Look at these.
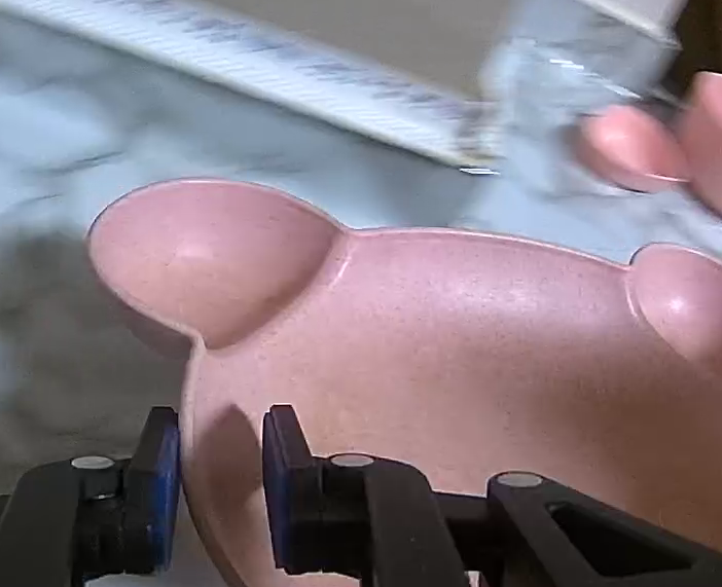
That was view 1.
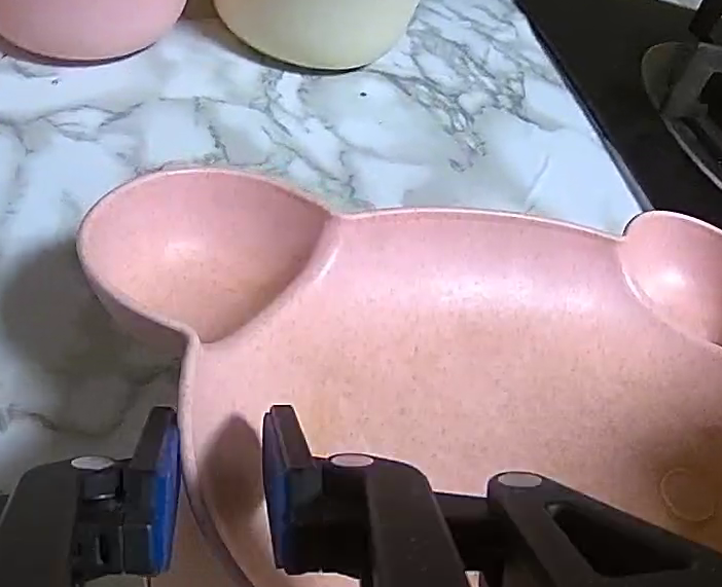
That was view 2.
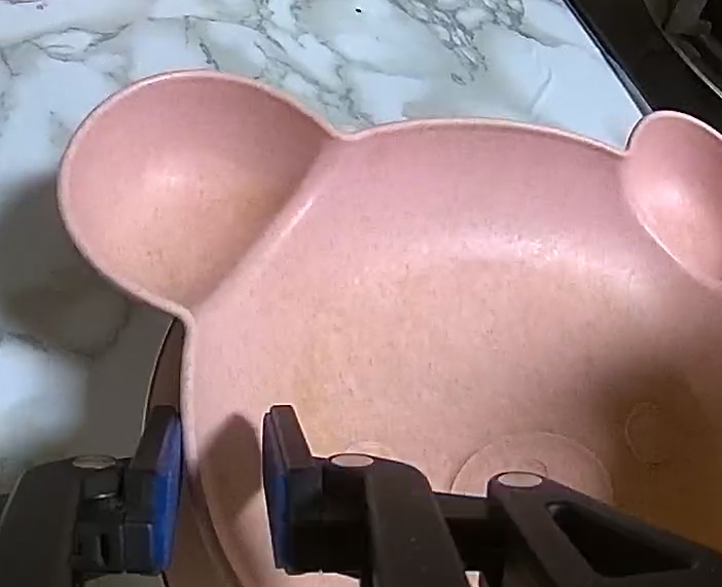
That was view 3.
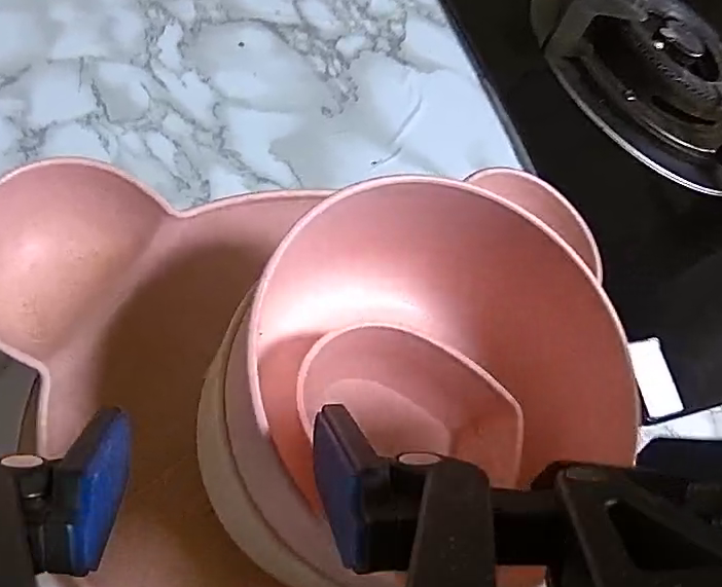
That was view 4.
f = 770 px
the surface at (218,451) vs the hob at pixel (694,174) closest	the surface at (218,451)
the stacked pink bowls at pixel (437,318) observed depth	22.5 centimeters
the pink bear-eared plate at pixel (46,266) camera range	23.4 centimeters
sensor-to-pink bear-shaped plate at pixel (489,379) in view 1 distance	21.4 centimeters
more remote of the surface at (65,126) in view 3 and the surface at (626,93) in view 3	the surface at (626,93) in view 3
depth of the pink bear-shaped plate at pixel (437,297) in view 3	21.2 centimeters
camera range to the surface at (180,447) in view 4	22.7 centimeters
